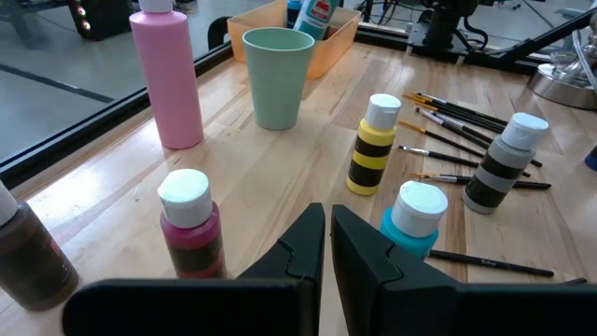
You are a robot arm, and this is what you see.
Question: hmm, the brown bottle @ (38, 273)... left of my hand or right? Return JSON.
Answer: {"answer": "left"}

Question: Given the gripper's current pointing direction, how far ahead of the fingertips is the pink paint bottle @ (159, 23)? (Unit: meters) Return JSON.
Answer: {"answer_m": 0.195}

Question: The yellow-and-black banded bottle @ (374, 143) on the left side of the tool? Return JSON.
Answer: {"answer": false}

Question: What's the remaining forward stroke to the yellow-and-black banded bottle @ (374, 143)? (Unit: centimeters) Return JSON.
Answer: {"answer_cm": 16.9}

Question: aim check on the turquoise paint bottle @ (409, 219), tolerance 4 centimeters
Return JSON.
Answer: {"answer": false}

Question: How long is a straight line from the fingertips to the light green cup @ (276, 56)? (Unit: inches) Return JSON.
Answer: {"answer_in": 10.1}

